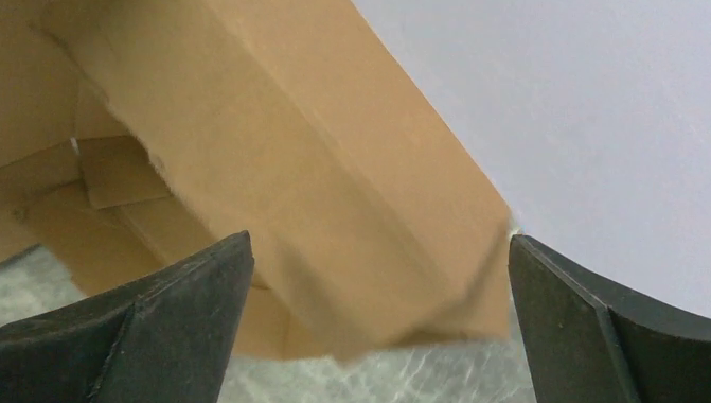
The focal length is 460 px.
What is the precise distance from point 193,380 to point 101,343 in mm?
38

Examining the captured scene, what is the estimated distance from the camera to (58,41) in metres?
0.182

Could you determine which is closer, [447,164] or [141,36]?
[141,36]

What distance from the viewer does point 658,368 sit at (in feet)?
0.202

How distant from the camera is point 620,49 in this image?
0.336m

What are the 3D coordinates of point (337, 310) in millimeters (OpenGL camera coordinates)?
(-7, -43, -186)

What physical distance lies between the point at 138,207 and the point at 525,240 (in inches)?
13.43

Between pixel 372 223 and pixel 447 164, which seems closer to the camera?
pixel 372 223

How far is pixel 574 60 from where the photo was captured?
36.9 centimetres

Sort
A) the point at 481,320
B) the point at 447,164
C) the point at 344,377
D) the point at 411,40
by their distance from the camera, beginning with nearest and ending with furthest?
1. the point at 481,320
2. the point at 447,164
3. the point at 344,377
4. the point at 411,40

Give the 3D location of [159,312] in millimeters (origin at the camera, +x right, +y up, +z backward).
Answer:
(-39, -22, -97)

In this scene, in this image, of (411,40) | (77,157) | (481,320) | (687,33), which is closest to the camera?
(481,320)

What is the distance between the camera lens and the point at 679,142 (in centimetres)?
34.9

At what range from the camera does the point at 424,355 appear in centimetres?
46.6

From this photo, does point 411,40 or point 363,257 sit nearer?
point 363,257

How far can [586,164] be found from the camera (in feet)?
1.414

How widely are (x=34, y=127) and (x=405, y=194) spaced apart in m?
0.274

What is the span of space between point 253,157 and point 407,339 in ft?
0.303

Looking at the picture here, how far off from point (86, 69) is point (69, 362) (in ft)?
0.471

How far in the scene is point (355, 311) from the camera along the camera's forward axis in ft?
0.598

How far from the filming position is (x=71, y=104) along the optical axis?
32.3 centimetres

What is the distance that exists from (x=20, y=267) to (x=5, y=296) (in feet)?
0.068

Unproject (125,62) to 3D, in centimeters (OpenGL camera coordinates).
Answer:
(-8.3, 5.1, -17.4)
